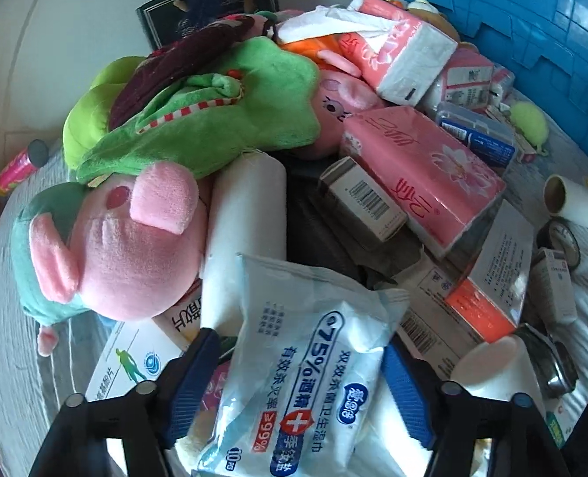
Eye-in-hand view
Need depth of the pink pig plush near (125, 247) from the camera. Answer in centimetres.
11.0
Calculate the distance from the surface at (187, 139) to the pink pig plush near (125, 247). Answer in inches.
2.8
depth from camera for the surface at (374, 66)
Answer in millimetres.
195
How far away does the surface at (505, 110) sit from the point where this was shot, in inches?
10.2
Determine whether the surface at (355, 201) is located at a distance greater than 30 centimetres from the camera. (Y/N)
N
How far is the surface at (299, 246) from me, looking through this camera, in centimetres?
16.2
